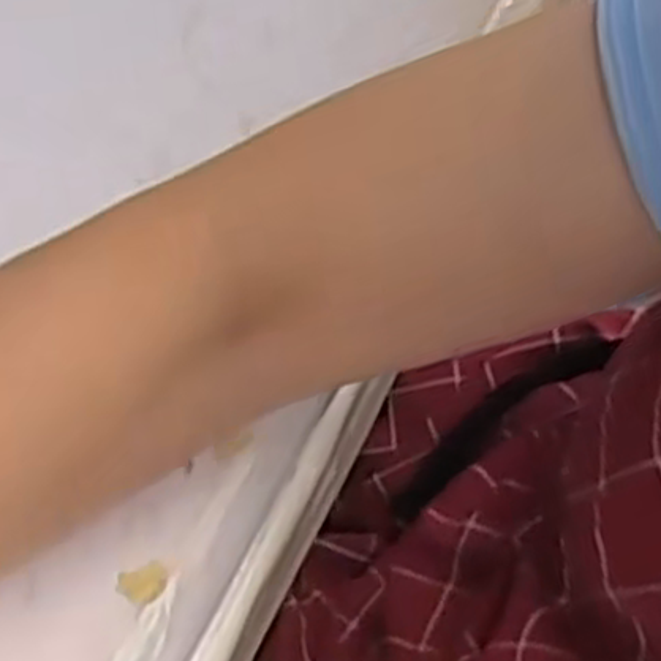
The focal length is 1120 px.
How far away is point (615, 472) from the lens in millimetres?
316

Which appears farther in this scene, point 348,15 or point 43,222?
point 348,15

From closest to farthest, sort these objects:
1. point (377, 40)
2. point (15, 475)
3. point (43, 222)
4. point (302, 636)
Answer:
point (15, 475) < point (43, 222) < point (377, 40) < point (302, 636)

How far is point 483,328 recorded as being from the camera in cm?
30.1

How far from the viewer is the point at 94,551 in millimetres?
326

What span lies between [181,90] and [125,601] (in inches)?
7.98

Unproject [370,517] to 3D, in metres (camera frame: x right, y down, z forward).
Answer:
(0.022, 0.103, 0.609)

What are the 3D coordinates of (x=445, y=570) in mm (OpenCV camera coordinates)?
(52, 109, 503)

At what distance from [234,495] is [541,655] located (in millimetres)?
106

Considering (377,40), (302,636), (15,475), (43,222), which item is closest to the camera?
(15,475)

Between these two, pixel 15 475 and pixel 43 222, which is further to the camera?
pixel 43 222

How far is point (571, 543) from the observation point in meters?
0.35

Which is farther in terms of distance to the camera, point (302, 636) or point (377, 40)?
point (302, 636)

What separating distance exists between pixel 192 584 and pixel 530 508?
8.46 inches

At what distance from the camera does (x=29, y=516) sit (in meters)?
0.28

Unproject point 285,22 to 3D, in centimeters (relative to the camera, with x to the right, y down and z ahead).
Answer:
(-1.8, -11.9, 46.2)

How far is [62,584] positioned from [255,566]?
68 millimetres

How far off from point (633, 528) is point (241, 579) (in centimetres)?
12.5

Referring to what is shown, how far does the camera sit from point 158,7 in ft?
1.47

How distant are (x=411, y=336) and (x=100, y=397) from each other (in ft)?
0.28

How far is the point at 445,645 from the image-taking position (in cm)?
48.1

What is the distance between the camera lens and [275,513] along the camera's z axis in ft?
1.22

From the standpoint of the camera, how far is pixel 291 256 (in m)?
0.29
